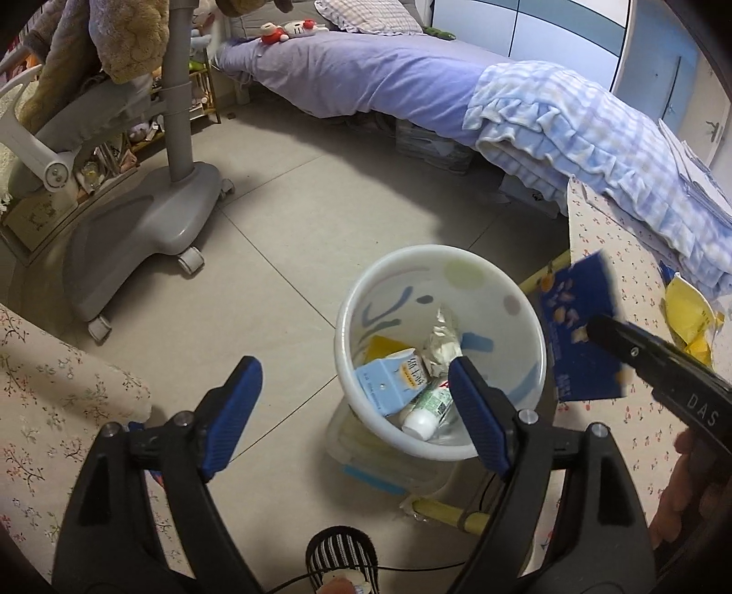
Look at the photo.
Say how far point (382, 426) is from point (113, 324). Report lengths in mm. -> About 717 millimetres, straight-line.
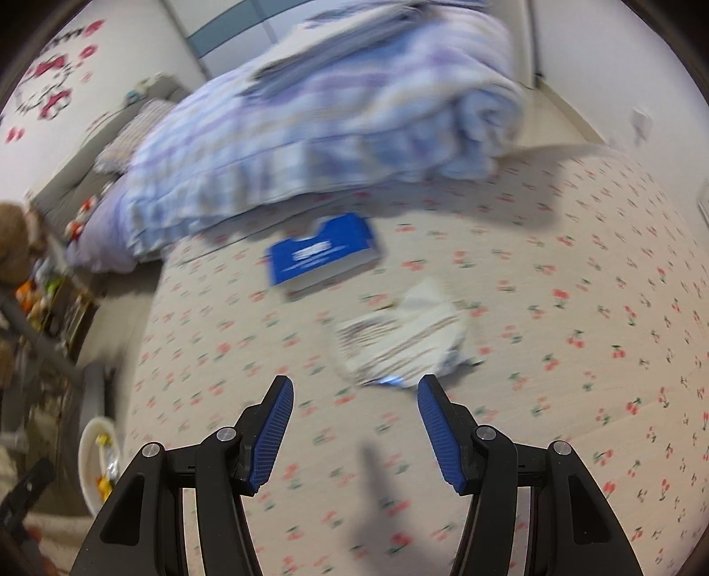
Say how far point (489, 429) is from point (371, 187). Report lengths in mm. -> About 264 millimetres, straight-line.
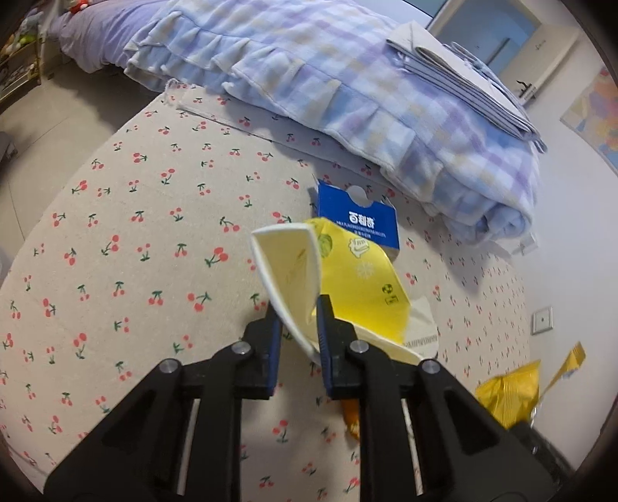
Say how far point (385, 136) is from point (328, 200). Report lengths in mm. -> About 85 millimetres, straight-line.
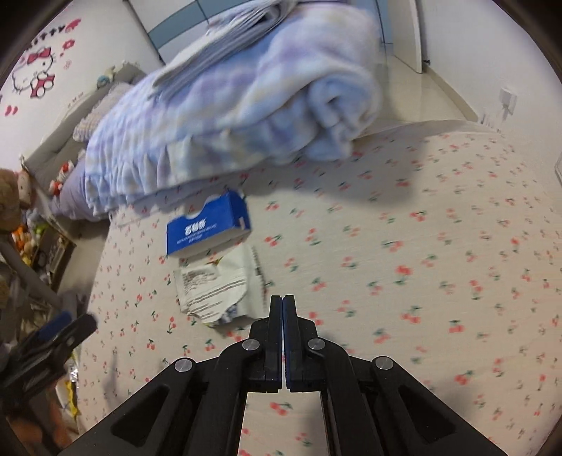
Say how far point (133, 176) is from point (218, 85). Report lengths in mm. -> About 199 millimetres, straight-line.
